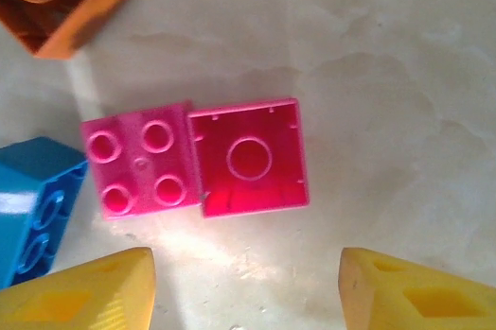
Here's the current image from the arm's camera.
Would sliding the pink lego @ column 138, row 150 leftward in the image start closing the horizontal gap to the small blue brick @ column 23, row 185?
[A] yes [B] no
=> A
From the camera's view, to catch the pink lego @ column 138, row 150 before it topples sideways into the small blue brick @ column 23, row 185, put the support on its right or left side?
[A] right [B] left
=> B
